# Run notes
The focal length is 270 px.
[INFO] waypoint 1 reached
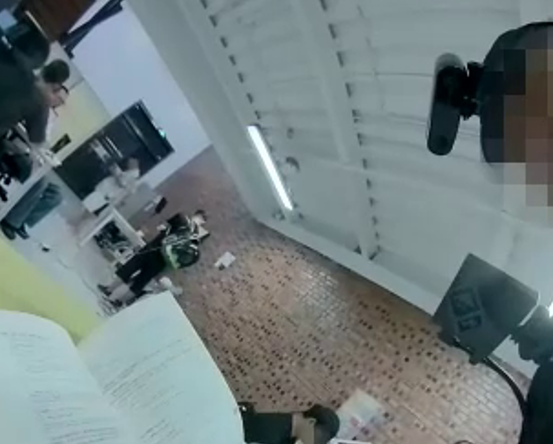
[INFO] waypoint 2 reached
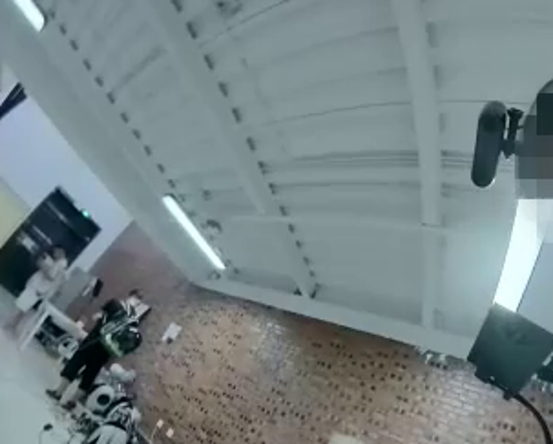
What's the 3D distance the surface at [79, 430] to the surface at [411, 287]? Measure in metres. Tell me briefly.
That's roughly 3.65 meters.
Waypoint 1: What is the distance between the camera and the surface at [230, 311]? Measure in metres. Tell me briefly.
Its depth is about 3.54 meters.
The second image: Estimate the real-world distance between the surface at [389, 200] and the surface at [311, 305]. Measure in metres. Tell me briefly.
I get 1.69 meters.
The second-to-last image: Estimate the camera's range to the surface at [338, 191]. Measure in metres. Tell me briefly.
Roughly 3.44 meters.
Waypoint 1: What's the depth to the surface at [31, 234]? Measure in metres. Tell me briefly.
About 2.28 meters.
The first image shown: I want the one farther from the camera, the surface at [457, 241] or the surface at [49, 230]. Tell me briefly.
The surface at [49, 230], by depth.
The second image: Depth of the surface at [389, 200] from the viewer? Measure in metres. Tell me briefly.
About 2.13 meters from the camera.
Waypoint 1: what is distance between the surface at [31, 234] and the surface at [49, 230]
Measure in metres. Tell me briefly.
It's about 0.68 meters.
